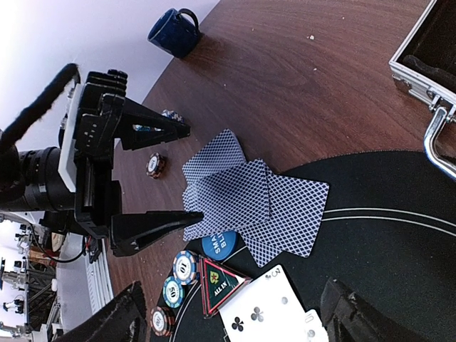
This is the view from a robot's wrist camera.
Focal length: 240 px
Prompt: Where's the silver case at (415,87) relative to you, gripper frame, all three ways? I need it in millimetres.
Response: 139 mm right, 88 mm up, 92 mm forward

